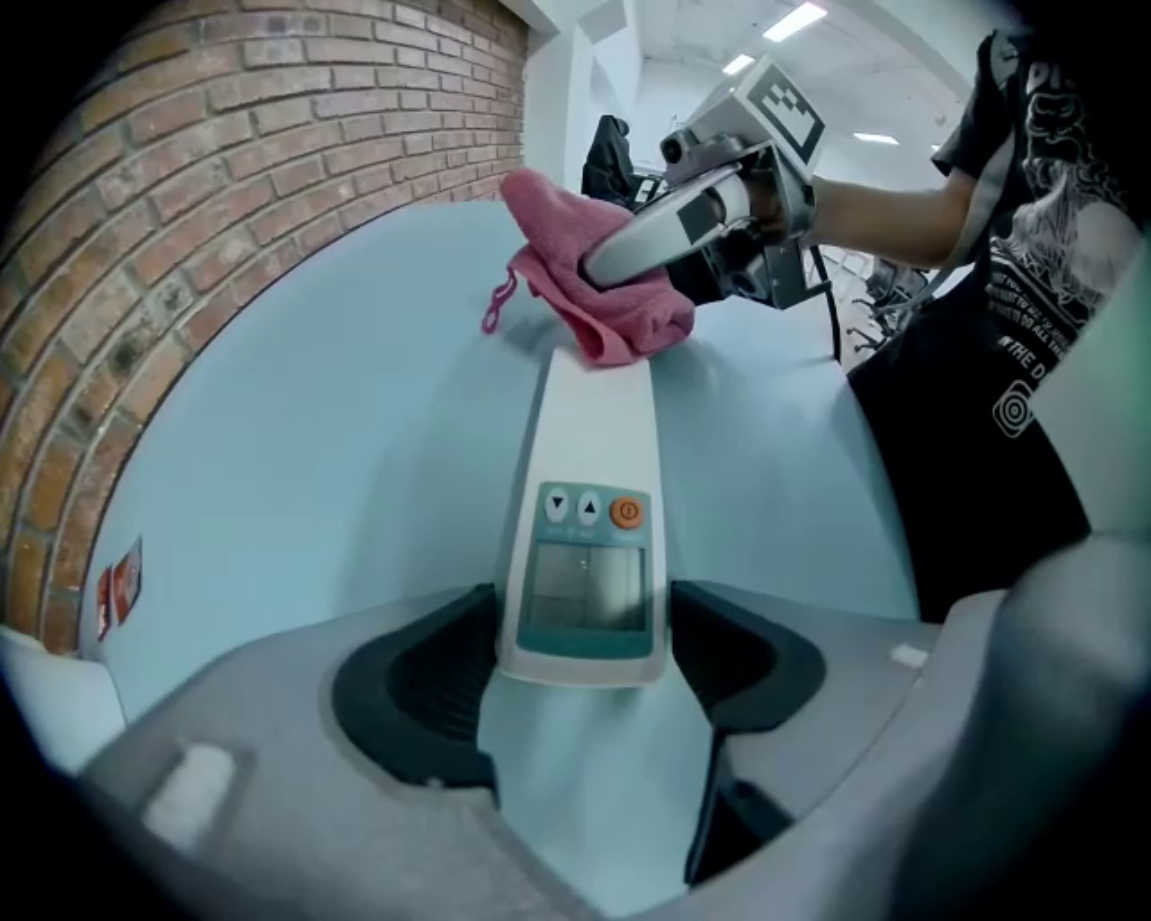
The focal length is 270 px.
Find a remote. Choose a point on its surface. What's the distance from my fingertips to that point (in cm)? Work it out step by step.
Where the fingertips would meet: pixel (600, 578), depth ~ 11.0 cm
Remote: pixel (592, 470), depth ~ 10.7 cm
Ahead = object depth - fingertip depth = 10.7 - 11.0 = -0.3 cm
Right of the fingertips ~ -0.4 cm
Down from the fingertips ~ -4.7 cm
Straight-line distance = sqrt(ahead**2 + right**2 + down**2) = sqrt((-0.3)**2 + (-0.4)**2 + (-4.7)**2) = 4.7 cm
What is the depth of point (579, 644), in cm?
7.6
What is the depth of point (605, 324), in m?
0.141
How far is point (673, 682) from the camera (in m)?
0.084
